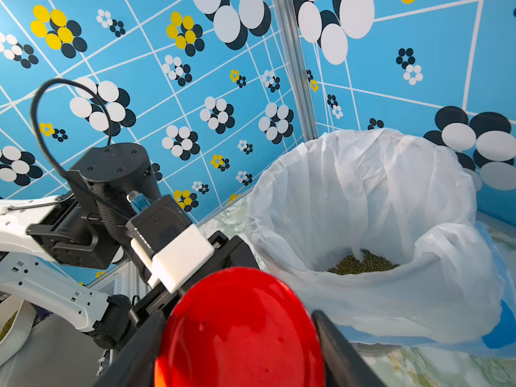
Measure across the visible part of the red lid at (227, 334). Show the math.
True size ≈ 5.5 cm
Edge pixels: (163, 334), (316, 334)
Size in the image = 316 − 163 = 153 px
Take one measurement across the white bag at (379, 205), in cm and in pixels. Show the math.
True size ≈ 23.7 cm
Edge pixels: (367, 331), (387, 129)
Size in the image = √((387 − 367)² + (331 − 129)²) = 203 px
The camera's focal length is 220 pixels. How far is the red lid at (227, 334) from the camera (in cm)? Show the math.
Distance from the camera = focal length × true size / size in the image = 220 × 5.5 / 153 = 7.9 cm
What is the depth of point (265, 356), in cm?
7.8
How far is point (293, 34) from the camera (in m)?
0.633
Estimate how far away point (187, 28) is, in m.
0.566
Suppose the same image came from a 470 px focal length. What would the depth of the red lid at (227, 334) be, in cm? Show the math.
Distance from the camera = focal length × true size / size in the image = 470 × 5.5 / 153 = 16.9 cm
